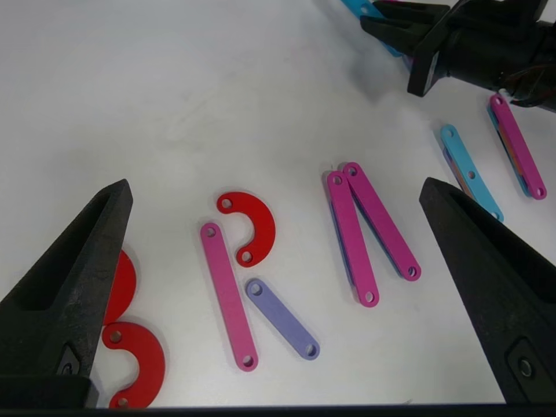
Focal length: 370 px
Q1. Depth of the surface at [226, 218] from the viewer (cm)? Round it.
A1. 33 centimetres

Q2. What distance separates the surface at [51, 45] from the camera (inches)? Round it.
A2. 12 inches

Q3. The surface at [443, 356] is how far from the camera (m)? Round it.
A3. 0.37 metres

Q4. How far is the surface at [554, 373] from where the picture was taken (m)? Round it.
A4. 0.07 metres

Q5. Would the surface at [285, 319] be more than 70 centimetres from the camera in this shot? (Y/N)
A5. N

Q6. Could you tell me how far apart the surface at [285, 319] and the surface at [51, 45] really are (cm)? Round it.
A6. 32 centimetres

